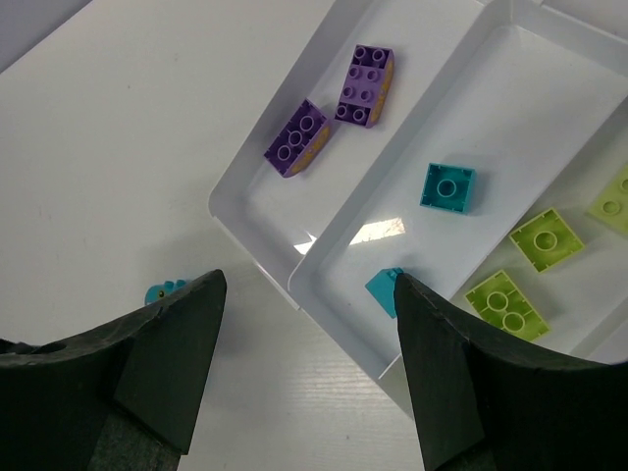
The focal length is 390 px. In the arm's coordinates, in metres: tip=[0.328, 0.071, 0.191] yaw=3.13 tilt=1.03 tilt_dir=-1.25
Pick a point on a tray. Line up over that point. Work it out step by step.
Tray: pixel (253, 200)
Spot straight below the gripper: (420, 271)
Error right in the picture ≈ -0.159 m
Error up in the picture ≈ 0.066 m
Picture right, in the arm's axes = (cos(yaw), sin(yaw)) = (cos(3.13), sin(3.13)) = (-1.000, 0.012)
Picture up, in the arm's axes = (-sin(yaw), cos(yaw)) = (-0.012, -1.000)
Move = error right × picture right + error up × picture up = -0.159 × (-1.000, 0.012) + 0.066 × (-0.012, -1.000) = (0.158, -0.068) m
Goal = tip + move = (0.328, 0.071) + (0.158, -0.068) = (0.486, 0.003) m
Length of the move = √(0.158² + (-0.068)²) = 0.172 m
Lined up to begin with (within 0.02 m)? 0.172 ≥ 0.02, so no
